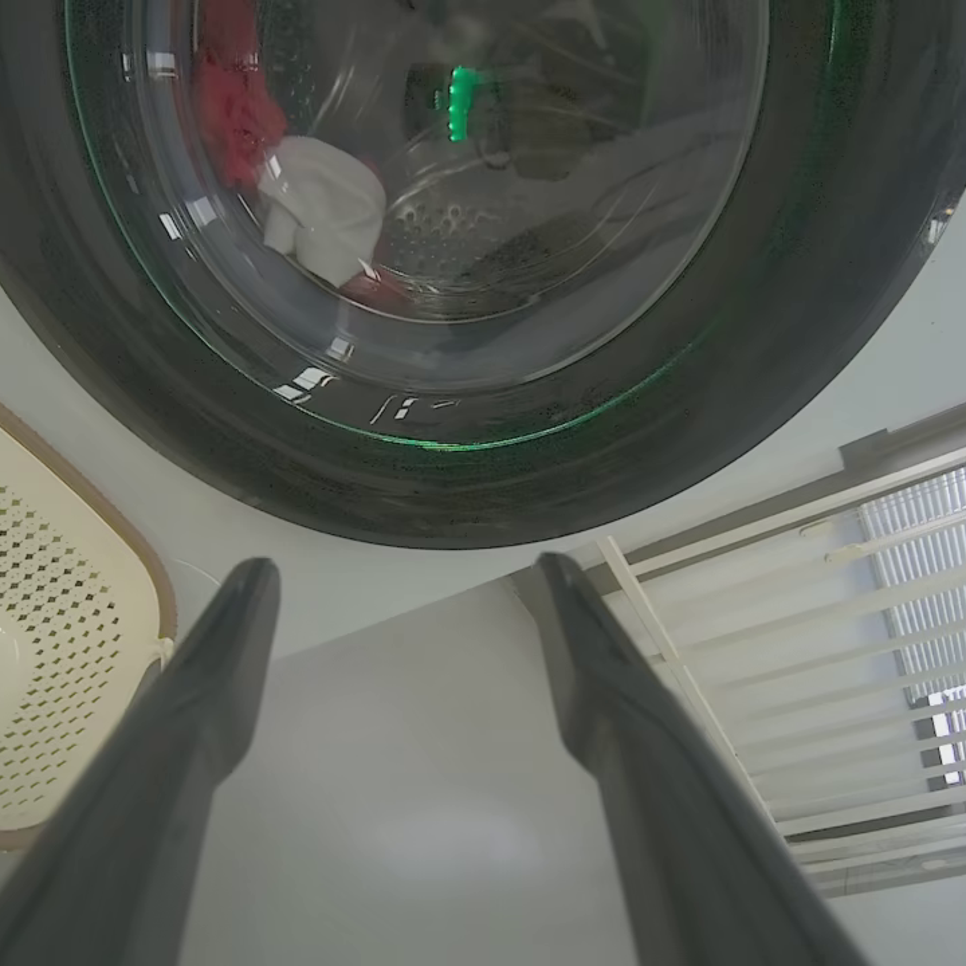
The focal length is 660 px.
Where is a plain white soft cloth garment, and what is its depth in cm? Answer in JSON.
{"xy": [324, 189], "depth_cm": 42.3}
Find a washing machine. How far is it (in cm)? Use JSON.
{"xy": [448, 283], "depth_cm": 44.4}
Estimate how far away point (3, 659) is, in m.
0.488
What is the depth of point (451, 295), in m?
0.440
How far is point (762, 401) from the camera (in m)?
0.341
